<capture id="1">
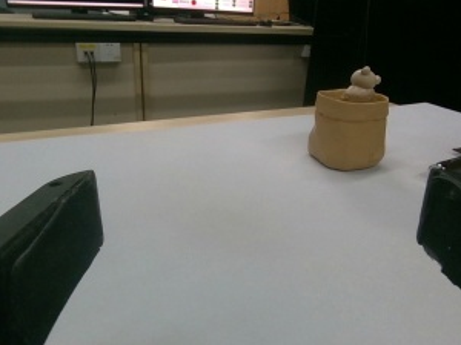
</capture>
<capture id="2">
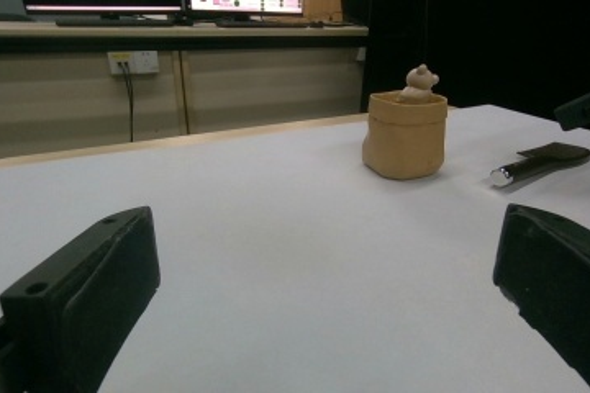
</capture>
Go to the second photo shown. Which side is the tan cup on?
right

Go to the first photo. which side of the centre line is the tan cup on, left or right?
right

